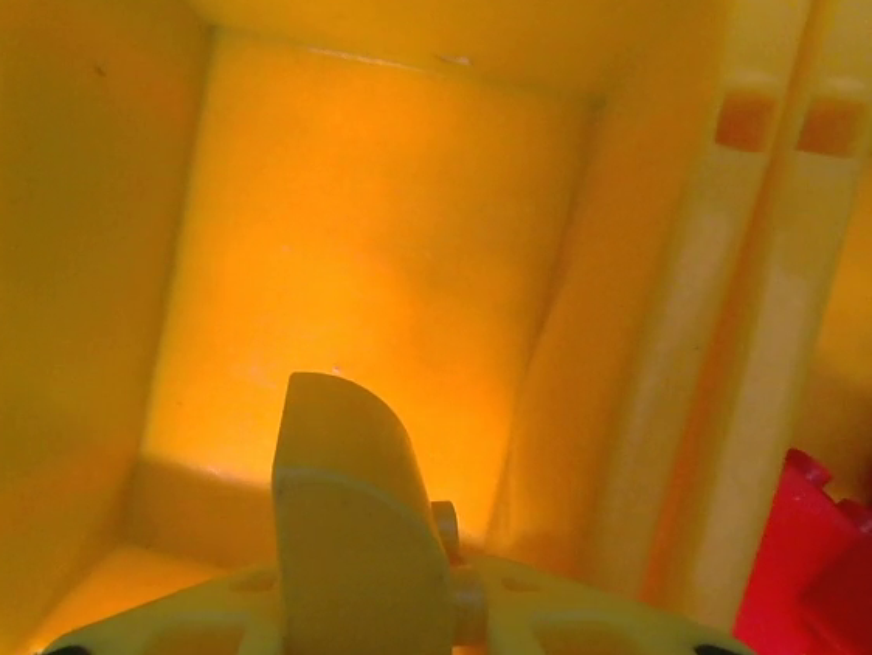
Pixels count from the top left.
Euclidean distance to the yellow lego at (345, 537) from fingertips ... 31 millimetres
